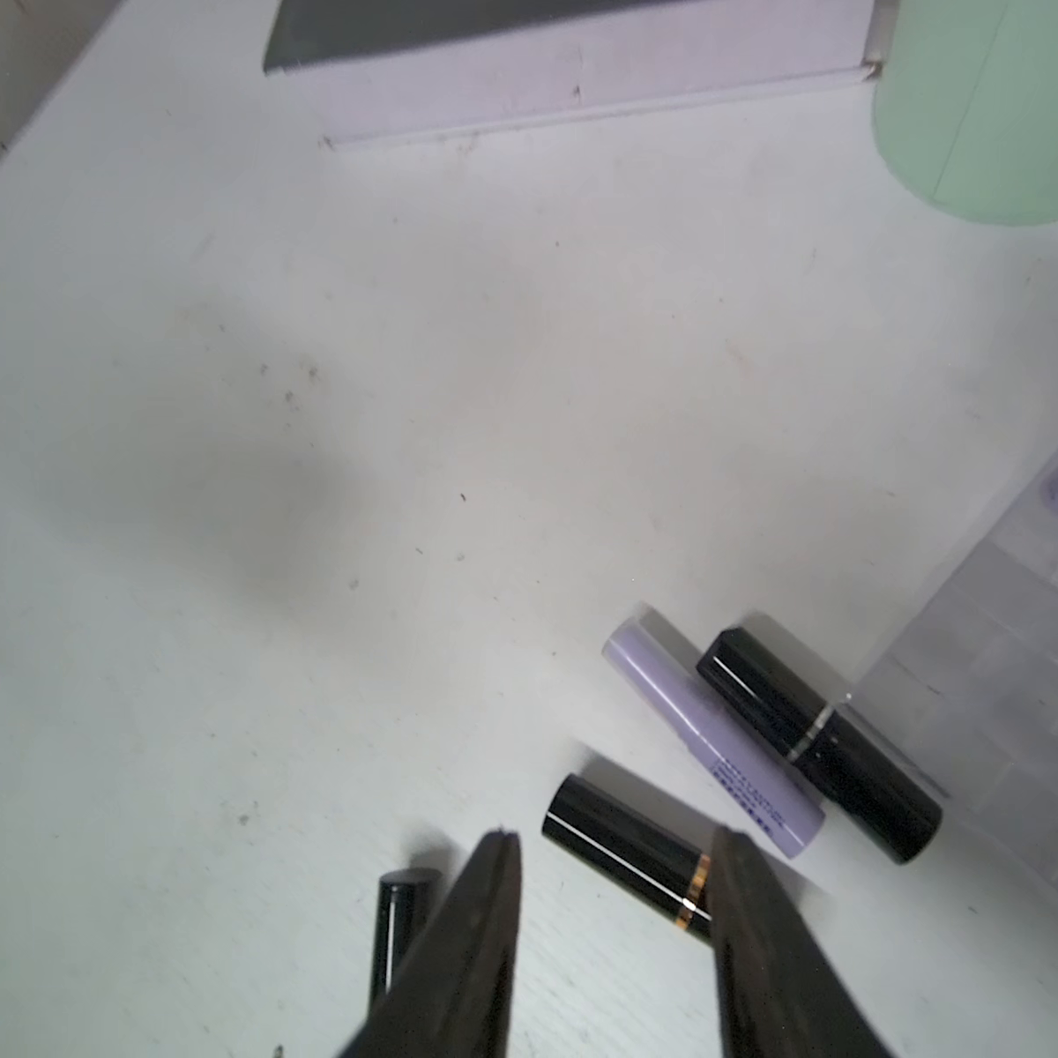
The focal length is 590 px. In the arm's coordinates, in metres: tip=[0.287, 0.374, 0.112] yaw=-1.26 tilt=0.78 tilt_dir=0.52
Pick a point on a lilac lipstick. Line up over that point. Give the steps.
Lilac lipstick: at (714, 750)
Going straight down, the gripper lands at: (673, 791)
Gap right in the picture: about 0.014 m
Gap up in the picture: about 0.012 m
Picture right, in the arm's axes = (cos(yaw), sin(yaw)) = (cos(-1.26), sin(-1.26)) = (0.306, -0.952)
Picture up, in the arm's axes = (-sin(yaw), cos(yaw)) = (0.952, 0.306)
Move = gap right * picture right + gap up * picture up = 0.014 * (0.306, -0.952) + 0.012 * (0.952, 0.306) = (0.016, -0.010) m
Target = tip + move = (0.287, 0.374) + (0.016, -0.010) = (0.303, 0.364) m
Length of the move = sqrt(0.016^2 + (-0.010)^2) = 0.019 m
Lined up before moving (within 0.02 m)? 0.019 < 0.02, so yes
